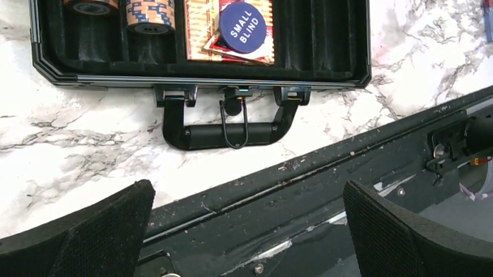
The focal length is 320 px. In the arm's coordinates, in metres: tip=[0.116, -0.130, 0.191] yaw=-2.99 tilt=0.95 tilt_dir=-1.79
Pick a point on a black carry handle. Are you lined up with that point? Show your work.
Black carry handle: at (191, 138)
Going straight down, the gripper lands at: (170, 163)
Error right in the picture ≈ 0.015 m
Error up in the picture ≈ 0.025 m
Picture right, in the arm's axes = (cos(yaw), sin(yaw)) = (cos(-2.99), sin(-2.99)) = (-0.989, -0.151)
Picture up, in the arm's axes = (-sin(yaw), cos(yaw)) = (0.151, -0.989)
Move = error right × picture right + error up × picture up = 0.015 × (-0.989, -0.151) + 0.025 × (0.151, -0.989) = (-0.011, -0.027) m
Goal = tip + move = (0.116, -0.130) + (-0.011, -0.027) = (0.105, -0.157) m
Distance to move = √((-0.011)² + (-0.027)²) = 0.029 m
Lined up (within 0.02 m)? 0.029 ≥ 0.02, so no
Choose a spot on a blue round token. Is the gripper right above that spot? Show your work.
Blue round token: at (242, 23)
Going straight down, the gripper lands at: (170, 163)
Error right in the picture ≈ 0.057 m
Error up in the picture ≈ 0.133 m
Picture right, in the arm's axes = (cos(yaw), sin(yaw)) = (cos(-2.99), sin(-2.99)) = (-0.989, -0.151)
Picture up, in the arm's axes = (-sin(yaw), cos(yaw)) = (0.151, -0.989)
Move = error right × picture right + error up × picture up = 0.057 × (-0.989, -0.151) + 0.133 × (0.151, -0.989) = (-0.036, -0.140) m
Goal = tip + move = (0.116, -0.130) + (-0.036, -0.140) = (0.080, -0.270) m
Distance to move = √((-0.036)² + (-0.140)²) = 0.145 m
Lined up (within 0.02 m)? 0.145 ≥ 0.02, so no
